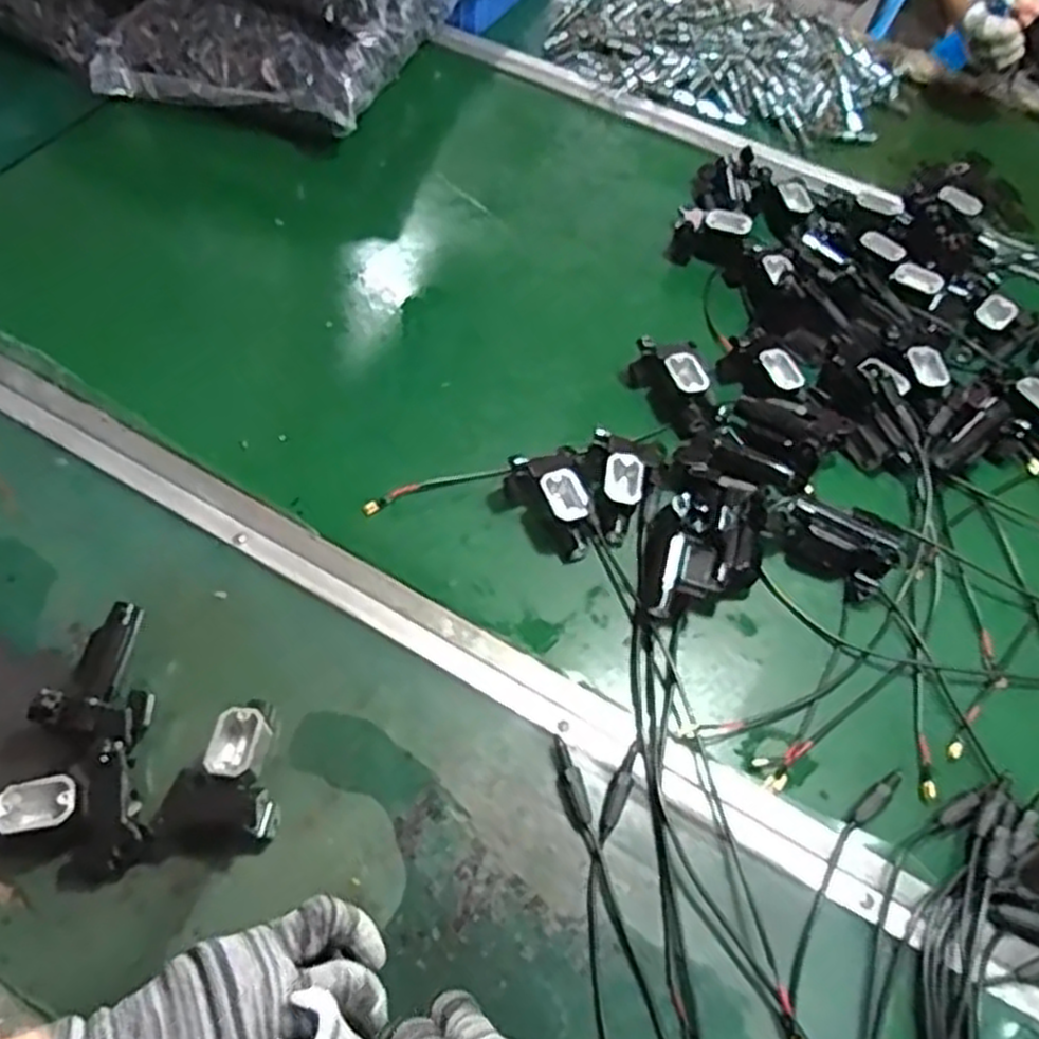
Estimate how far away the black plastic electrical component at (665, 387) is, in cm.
67.3
